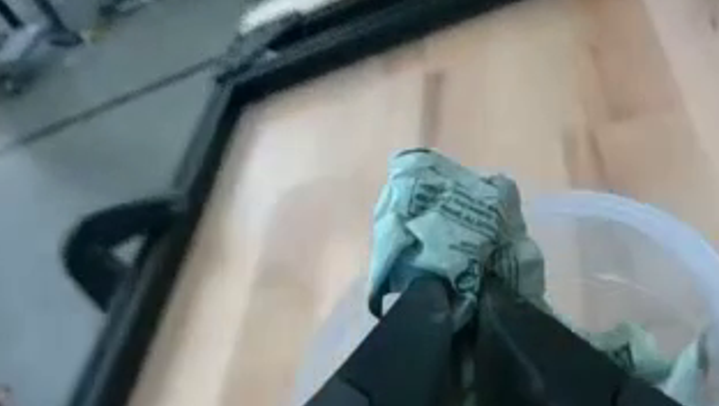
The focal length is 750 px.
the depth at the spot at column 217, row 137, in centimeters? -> The depth is 49.7 centimeters.
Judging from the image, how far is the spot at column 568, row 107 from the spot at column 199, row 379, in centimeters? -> roughly 21.6 centimeters
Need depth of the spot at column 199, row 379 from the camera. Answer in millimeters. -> Its depth is about 344 millimeters.
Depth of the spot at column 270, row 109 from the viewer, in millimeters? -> I'd say 515 millimeters.
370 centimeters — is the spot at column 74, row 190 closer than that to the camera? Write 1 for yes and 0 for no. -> 1
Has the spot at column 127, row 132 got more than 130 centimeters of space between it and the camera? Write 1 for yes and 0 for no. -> 1
